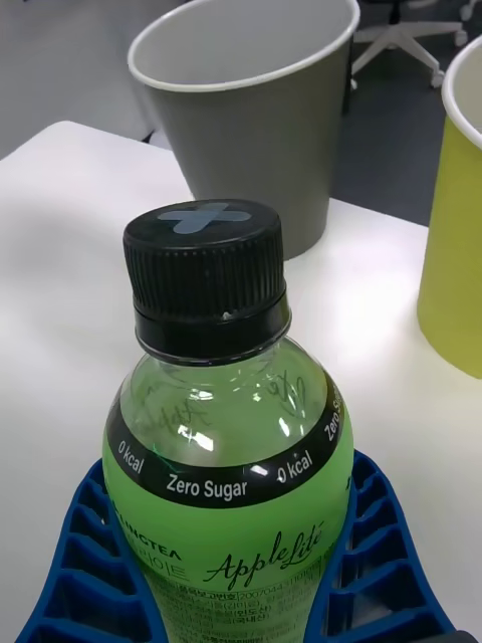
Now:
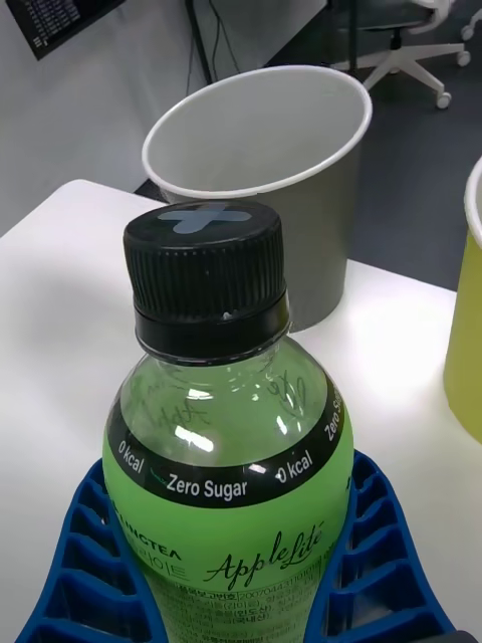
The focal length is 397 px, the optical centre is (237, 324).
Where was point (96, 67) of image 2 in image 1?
[86, 20]
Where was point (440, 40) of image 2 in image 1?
[438, 18]
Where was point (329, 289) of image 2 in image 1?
[311, 219]
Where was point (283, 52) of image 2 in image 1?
hidden
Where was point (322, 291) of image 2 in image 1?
[303, 219]
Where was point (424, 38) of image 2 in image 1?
[422, 15]
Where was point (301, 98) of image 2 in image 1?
[291, 19]
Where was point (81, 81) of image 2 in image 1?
[70, 34]
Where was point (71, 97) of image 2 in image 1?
[59, 51]
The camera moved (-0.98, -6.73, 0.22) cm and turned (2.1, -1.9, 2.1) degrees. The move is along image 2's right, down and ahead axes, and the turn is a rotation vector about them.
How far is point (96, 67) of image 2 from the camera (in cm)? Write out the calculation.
Match in image 1: (86, 20)
Lens distortion: small
Without the rotation = (86, 20) rotated by (-2.1, 1.9, -2.1) degrees = (94, 51)
Parallax in y = 51 − 67 = -16 px
Pixels from centre = 51 − 324 = -273 px
Depth = (focal length × move down − pixels from centre × move ahead) ÷ parallax = (397 × (-6.73) − (-273) × 0.22) ÷ (-16) = (-2671.81 − (-60.06)) ÷ (-16) = -2611.75 ÷ (-16) = 163.2 cm
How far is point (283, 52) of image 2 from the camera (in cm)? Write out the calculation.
Match in image 1: hidden, so can't triangulate
Depth by eye ≈ 263.0 cm
